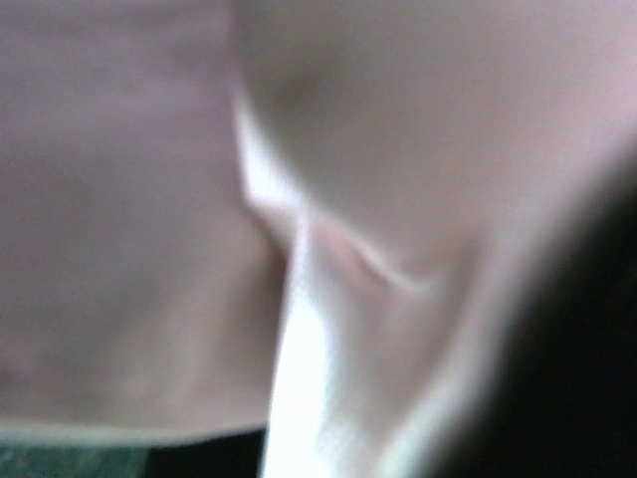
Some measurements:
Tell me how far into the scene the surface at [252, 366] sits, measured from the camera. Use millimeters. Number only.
78

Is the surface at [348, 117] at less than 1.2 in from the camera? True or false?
False

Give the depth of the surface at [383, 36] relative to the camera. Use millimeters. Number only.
67

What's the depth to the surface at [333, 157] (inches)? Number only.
2.7

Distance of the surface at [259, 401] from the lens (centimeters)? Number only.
7.9

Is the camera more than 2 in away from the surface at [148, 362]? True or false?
True

